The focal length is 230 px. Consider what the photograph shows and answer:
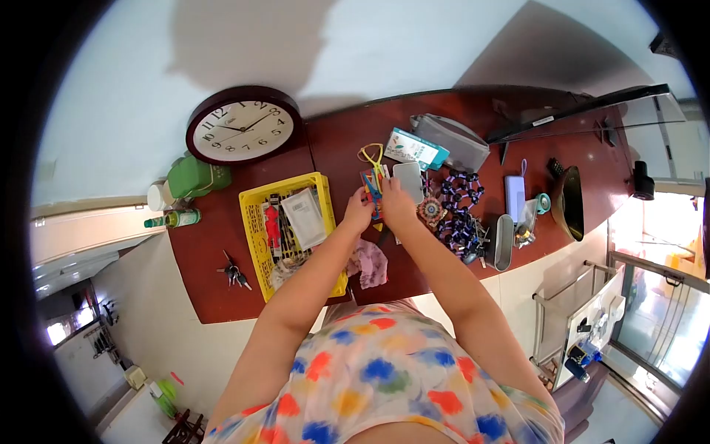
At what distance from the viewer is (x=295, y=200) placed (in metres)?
0.571

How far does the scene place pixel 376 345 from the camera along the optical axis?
28.2 cm

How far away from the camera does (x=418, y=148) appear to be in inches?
20.93

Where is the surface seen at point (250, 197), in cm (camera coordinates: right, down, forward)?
(-31.3, -8.0, 50.1)

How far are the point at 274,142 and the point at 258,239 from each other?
0.871 ft

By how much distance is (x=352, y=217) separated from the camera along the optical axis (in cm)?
47.4

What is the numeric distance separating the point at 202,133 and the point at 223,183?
202 millimetres

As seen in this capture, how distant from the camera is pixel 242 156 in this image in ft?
1.723

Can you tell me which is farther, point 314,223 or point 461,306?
point 314,223

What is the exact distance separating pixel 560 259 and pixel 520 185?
5.023 feet

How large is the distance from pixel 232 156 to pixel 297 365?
1.760ft

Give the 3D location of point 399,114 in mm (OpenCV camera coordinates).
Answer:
(71, -343, 612)

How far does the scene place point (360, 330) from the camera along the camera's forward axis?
0.323m

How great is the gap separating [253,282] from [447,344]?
597 millimetres

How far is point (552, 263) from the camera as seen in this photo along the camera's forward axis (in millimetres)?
1418

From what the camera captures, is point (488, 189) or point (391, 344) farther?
point (488, 189)

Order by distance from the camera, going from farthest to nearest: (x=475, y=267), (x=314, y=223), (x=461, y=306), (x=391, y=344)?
(x=475, y=267)
(x=314, y=223)
(x=461, y=306)
(x=391, y=344)

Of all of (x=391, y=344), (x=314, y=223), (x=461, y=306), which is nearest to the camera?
(x=391, y=344)

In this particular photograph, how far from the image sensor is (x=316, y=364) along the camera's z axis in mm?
240

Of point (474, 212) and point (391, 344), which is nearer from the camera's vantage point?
point (391, 344)

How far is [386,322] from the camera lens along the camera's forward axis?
0.351m

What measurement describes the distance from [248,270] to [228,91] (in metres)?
0.521

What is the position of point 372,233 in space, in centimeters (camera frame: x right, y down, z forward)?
(-0.9, 1.1, 60.8)
